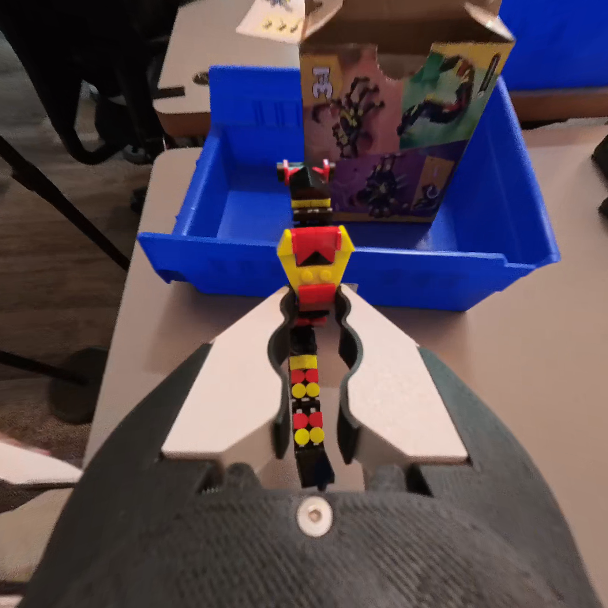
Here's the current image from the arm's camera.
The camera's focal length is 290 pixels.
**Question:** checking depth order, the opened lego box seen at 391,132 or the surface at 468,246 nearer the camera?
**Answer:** the opened lego box seen at 391,132

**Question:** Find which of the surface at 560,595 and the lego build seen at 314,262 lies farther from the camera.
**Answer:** the lego build seen at 314,262

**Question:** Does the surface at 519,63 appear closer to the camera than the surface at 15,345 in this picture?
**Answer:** yes

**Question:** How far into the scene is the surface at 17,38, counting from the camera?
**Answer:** 559 mm

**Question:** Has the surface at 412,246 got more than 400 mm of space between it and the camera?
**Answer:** no

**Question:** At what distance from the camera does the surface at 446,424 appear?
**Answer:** 67 mm

